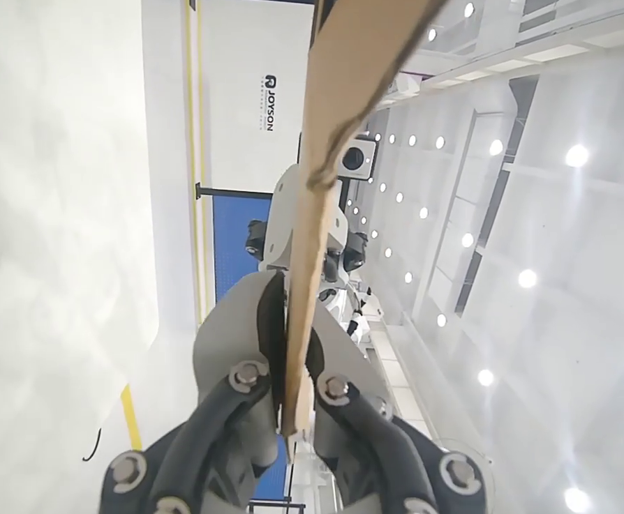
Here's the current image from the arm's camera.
Looking at point (546, 183) and point (602, 213), the camera sits closer to point (602, 213).
The distance between the lens and point (516, 498) is 13.1 ft.
Weighing point (145, 28) against point (613, 40) for camera distance, the nearer is point (145, 28).
From the lens, point (410, 114) is about 24.7 ft away.
The photo places point (45, 51) at a depth of 1.0 ft.
A string stretched from point (546, 183) to point (613, 40) would measure 5.4 ft.
